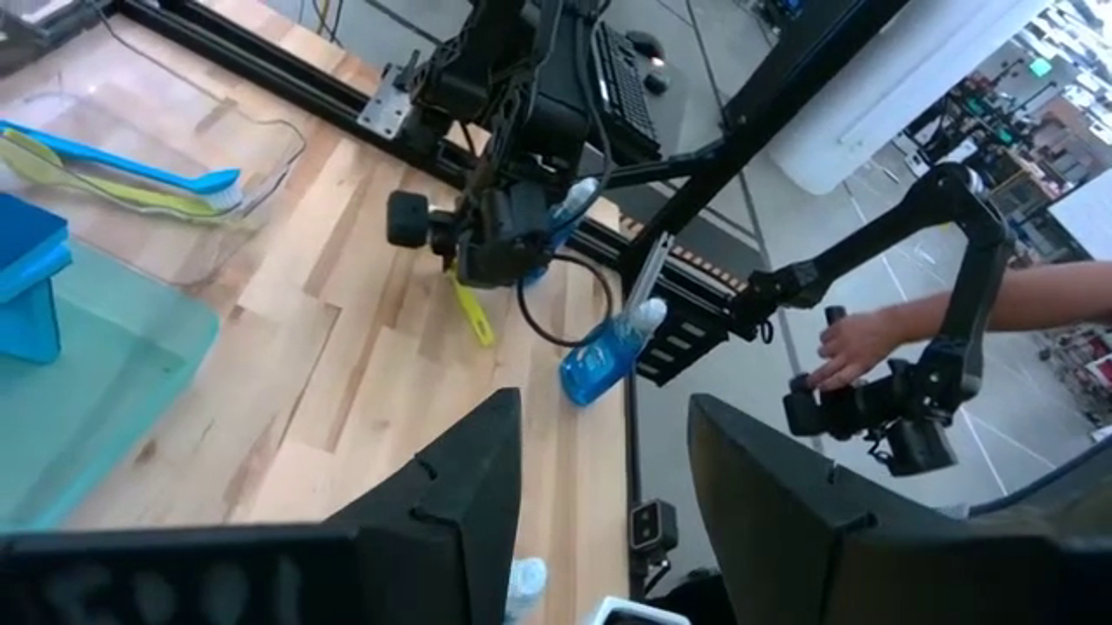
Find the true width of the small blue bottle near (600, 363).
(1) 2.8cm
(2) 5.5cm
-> (2)
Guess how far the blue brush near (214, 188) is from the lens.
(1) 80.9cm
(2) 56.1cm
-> (2)
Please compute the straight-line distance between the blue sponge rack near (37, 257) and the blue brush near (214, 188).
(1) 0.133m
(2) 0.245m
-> (2)
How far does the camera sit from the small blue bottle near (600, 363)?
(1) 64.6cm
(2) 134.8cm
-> (1)
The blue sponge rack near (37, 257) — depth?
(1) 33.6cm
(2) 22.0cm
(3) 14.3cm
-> (1)
